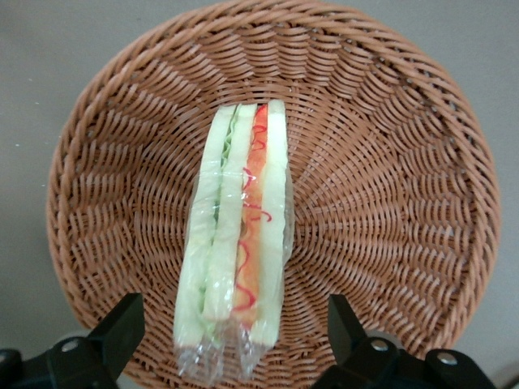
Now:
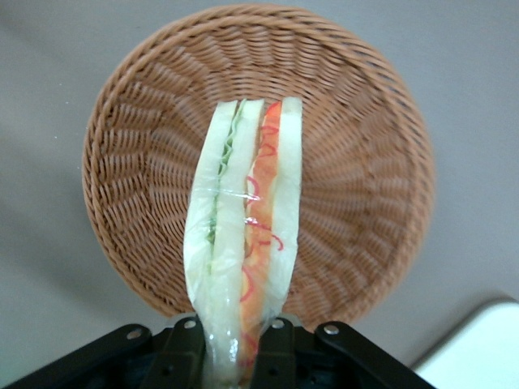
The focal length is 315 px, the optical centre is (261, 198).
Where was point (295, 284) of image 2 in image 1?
[306, 343]
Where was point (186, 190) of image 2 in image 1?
[182, 222]
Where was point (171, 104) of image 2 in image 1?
[172, 116]
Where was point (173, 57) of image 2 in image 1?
[184, 56]
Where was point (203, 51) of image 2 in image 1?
[222, 53]
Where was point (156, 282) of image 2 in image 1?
hidden
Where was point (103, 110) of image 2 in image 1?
[84, 116]
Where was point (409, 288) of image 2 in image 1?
hidden
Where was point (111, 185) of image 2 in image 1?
[85, 212]
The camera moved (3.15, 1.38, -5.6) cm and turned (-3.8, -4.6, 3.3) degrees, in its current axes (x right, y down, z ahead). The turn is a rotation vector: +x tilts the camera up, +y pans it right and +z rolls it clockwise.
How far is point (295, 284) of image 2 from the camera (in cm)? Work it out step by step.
Match in image 1: (306, 343)
Lens distortion: small
Without the rotation = (306, 343) rotated by (3.8, 4.6, -3.3) degrees = (338, 317)
Shift in x = 338 - 295 = 43 px
Pixels from centre = 338 - 261 = 77 px
Depth = (focal length × move right - pixels from centre × move ahead) / shift = (315 × 3.15 - 77 × (-5.6)) / 43 = (992.25 - (-431.2)) / 43 = 1423.45 / 43 = 33.1 cm
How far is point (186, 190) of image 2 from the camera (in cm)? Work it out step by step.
Match in image 1: (182, 222)
Lens distortion: small
Without the rotation = (182, 222) rotated by (3.8, 4.6, -3.3) degrees = (209, 205)
Shift in x = 209 - 186 = 23 px
Pixels from centre = 209 - 261 = -52 px
Depth = (focal length × move right - pixels from centre × move ahead) / shift = (315 × 3.15 - (-52) × (-5.6)) / 23 = (992.25 - 291.2) / 23 = 701.05 / 23 = 30.5 cm
